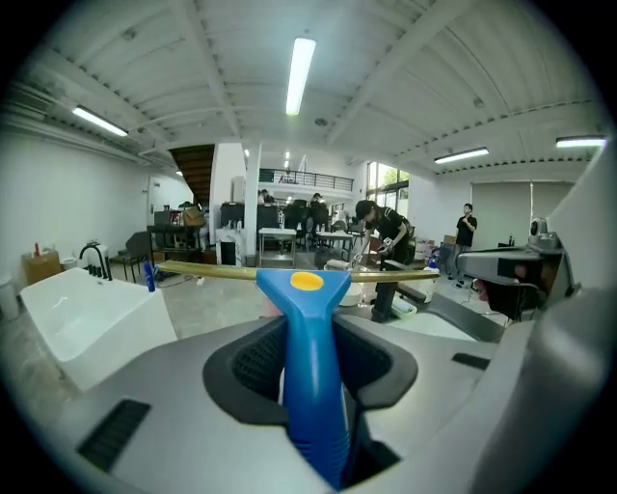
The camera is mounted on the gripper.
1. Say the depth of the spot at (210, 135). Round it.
It's roughly 2.52 m from the lens.
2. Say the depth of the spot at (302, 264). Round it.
It's roughly 3.50 m from the lens.
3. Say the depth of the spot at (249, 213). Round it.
It's roughly 3.04 m from the lens.
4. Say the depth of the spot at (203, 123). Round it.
It's roughly 2.17 m from the lens.
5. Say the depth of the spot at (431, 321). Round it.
It's roughly 0.40 m from the lens.
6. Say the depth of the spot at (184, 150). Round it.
It's roughly 2.84 m from the lens.
